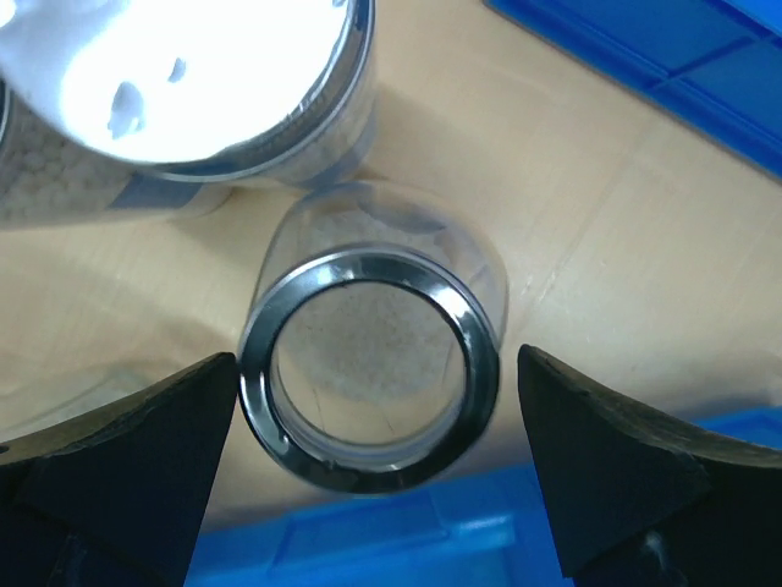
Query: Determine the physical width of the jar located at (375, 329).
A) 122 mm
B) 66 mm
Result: B
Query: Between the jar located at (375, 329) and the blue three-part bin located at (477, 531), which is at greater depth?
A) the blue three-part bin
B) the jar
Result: B
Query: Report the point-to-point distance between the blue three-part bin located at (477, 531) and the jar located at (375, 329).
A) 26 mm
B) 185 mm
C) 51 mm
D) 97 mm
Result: D
